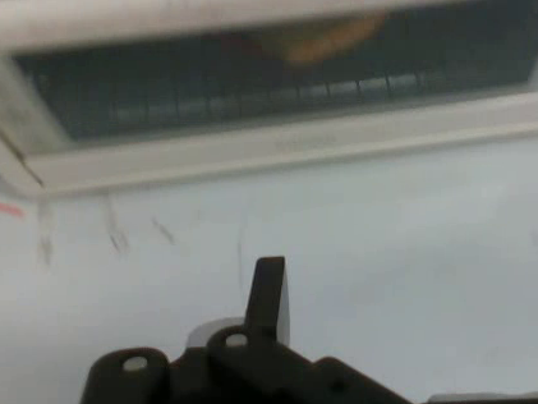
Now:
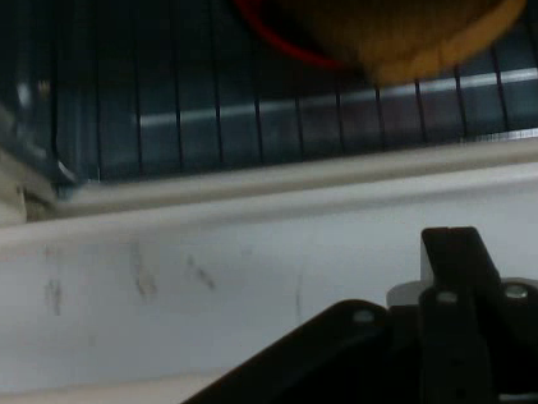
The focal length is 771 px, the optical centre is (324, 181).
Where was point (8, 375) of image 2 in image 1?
[7, 309]
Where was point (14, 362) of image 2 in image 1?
[12, 299]
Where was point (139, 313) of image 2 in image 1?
[114, 261]
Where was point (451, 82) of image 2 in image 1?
[355, 82]
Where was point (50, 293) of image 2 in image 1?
[42, 247]
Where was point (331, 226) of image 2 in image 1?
[265, 194]
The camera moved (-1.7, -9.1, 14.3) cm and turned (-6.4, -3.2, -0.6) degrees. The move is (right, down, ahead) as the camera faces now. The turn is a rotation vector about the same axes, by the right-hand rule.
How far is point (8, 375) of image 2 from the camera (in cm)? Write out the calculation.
Match in image 1: (7, 309)
Lens distortion: small
Without the rotation = (7, 309) rotated by (6.4, 3.2, 0.6) degrees = (59, 217)
Parallax in y = 217 − 375 = -158 px
Pixels from centre = 217 − 181 = 36 px
Depth = (focal length × move down − pixels from centre × move ahead) / parallax = (771 × (-9.1) − 36 × 14.3) / (-158) = (-7016.1 − 514.8) / (-158) = -7530.9 / (-158) = 47.7 cm
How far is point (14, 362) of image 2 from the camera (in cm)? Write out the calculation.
Match in image 1: (12, 299)
Lens distortion: small
Without the rotation = (12, 299) rotated by (6.4, 3.2, 0.6) degrees = (63, 208)
Parallax in y = 208 − 362 = -154 px
Pixels from centre = 208 − 181 = 27 px
Depth = (focal length × move down − pixels from centre × move ahead) / parallax = (771 × (-9.1) − 27 × 14.3) / (-154) = (-7016.1 − 386.1) / (-154) = -7402.2 / (-154) = 48.1 cm
